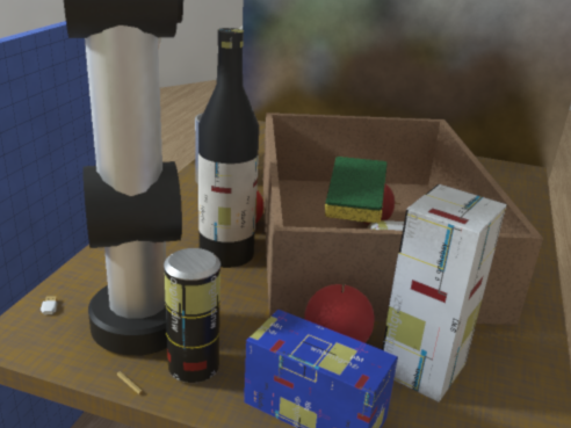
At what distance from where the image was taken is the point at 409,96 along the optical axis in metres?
1.23

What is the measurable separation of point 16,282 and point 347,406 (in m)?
0.84

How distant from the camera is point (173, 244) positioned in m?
0.87

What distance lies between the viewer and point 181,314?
0.58 meters

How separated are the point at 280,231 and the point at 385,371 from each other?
0.658 feet

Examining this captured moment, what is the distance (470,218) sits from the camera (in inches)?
22.00

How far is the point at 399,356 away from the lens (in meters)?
0.64

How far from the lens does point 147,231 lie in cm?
60.7

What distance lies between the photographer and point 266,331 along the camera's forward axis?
23.03 inches

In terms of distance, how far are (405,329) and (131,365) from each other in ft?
0.94

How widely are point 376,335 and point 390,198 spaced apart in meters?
0.26

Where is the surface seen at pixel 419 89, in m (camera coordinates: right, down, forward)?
(0.262, -0.242, 1.220)

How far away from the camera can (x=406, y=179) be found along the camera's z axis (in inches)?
42.85

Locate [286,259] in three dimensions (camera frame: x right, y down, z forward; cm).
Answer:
(0.1, 5.1, 69.3)

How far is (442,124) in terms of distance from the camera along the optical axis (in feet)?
3.38

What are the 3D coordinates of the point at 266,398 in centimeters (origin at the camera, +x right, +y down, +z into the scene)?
(-1.8, 17.6, 58.9)

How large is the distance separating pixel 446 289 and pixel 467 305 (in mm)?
32
